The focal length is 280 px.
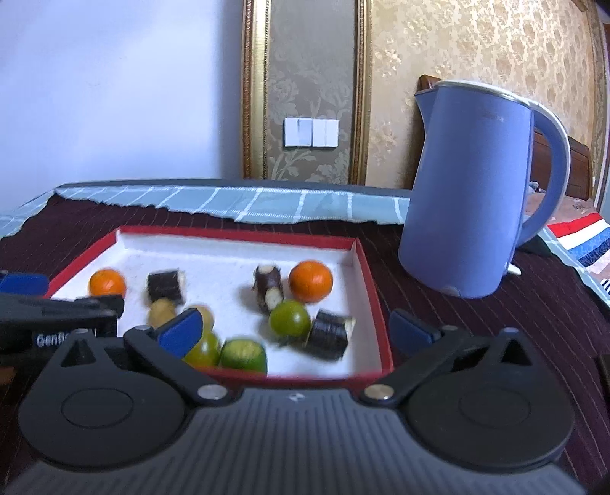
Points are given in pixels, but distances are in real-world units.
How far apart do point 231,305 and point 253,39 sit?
770 millimetres

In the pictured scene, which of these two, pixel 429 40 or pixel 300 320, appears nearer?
pixel 300 320

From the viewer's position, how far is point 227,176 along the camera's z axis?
0.954 m

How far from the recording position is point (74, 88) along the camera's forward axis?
69.0 centimetres

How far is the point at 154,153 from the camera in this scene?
2.856ft

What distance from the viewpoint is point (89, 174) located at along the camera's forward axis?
2.769ft

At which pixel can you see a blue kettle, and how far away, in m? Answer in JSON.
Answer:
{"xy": [469, 190], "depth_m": 0.243}

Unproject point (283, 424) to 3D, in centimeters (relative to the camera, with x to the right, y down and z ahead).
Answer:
(-0.2, 3.6, 4.7)

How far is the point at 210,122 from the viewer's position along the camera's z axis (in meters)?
0.861

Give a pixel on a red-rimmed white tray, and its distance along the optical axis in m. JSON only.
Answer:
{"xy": [376, 305], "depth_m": 0.225}

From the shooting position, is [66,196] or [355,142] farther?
[355,142]

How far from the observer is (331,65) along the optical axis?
0.763 metres

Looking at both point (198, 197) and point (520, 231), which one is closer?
point (520, 231)

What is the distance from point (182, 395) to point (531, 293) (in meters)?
0.391

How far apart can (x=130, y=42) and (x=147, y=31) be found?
0.069 m

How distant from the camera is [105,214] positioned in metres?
0.462

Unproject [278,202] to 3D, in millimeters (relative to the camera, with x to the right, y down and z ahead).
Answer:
(-31, -71, 518)

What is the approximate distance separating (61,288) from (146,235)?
0.134 m

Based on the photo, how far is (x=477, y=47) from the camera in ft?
2.693
